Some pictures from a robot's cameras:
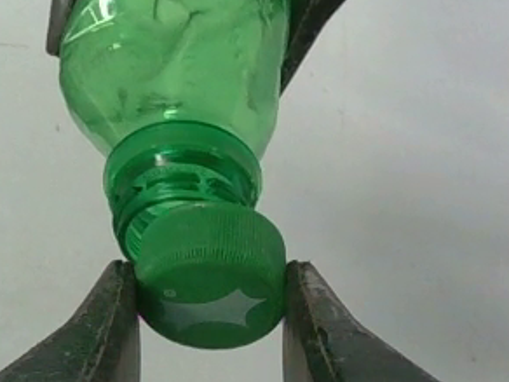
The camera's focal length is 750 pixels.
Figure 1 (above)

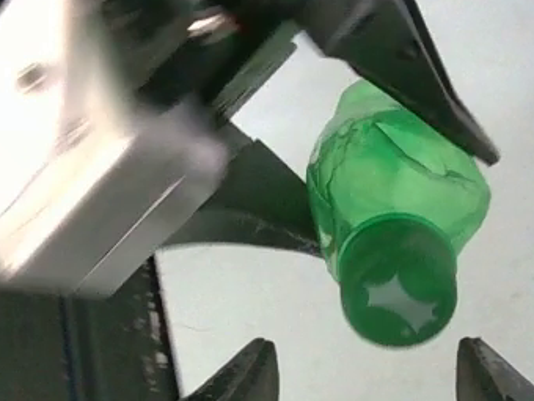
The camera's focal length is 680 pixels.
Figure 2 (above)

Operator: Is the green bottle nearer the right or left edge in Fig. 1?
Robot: left
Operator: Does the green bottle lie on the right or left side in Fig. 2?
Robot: right
